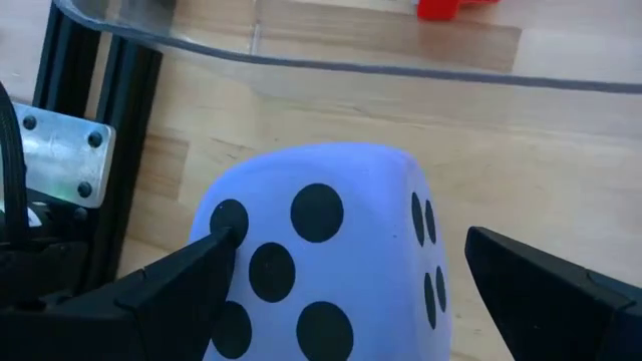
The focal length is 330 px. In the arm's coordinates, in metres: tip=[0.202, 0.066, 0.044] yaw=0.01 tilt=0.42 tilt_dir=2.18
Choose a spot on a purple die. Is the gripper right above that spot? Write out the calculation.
Purple die: at (321, 262)
Going straight down, the gripper lands at: (353, 240)
Gap right in the picture ≈ -0.005 m
Gap up in the picture ≈ -0.002 m
Picture right, in the arm's axes = (cos(yaw), sin(yaw)) = (cos(0.01), sin(0.01)) = (1.000, 0.010)
Picture up, in the arm's axes = (-sin(yaw), cos(yaw)) = (-0.010, 1.000)
Move = gap right × picture right + gap up × picture up = -0.005 × (1.000, 0.010) + (-0.002) × (-0.010, 1.000) = (-0.005, -0.002) m
Target = tip + move = (0.202, 0.066) + (-0.005, -0.002) = (0.197, 0.064) m
Distance to move = √((-0.005)² + (-0.002)²) = 0.005 m
Lined up (within 0.02 m)? 0.005 < 0.02, so yes
